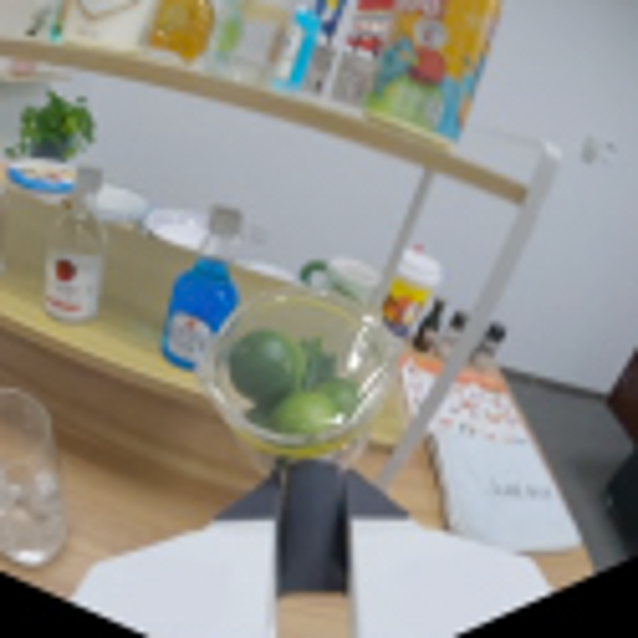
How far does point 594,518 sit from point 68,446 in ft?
6.420

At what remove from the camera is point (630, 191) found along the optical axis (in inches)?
77.37

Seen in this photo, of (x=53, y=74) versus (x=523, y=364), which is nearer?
(x=53, y=74)

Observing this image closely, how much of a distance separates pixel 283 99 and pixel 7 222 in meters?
0.311

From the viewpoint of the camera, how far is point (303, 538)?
99 millimetres

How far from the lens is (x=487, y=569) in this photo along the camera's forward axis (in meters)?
0.069

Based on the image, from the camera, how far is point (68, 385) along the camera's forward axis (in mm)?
411

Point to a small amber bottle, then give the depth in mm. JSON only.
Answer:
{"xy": [181, 12], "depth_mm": 266}

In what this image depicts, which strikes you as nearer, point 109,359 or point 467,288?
point 109,359

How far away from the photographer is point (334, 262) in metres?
0.711

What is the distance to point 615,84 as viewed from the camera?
5.591 ft

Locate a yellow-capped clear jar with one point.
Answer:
(436, 43)

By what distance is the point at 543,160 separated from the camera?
18.5cm

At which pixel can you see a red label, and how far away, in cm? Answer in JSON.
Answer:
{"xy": [79, 262], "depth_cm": 23.5}

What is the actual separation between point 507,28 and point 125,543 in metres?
2.272

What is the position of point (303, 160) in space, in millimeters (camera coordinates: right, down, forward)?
(-67, -717, 1942)

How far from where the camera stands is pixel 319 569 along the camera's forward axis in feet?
0.311

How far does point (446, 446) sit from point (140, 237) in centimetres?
41.2

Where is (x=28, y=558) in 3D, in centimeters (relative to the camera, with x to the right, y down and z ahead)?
(-19.2, 17.4, 22.0)

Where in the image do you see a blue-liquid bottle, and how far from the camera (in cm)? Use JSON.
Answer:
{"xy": [201, 308], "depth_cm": 24.5}

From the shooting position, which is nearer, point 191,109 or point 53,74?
point 53,74

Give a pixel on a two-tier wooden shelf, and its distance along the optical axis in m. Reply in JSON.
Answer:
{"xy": [216, 94], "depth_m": 0.176}
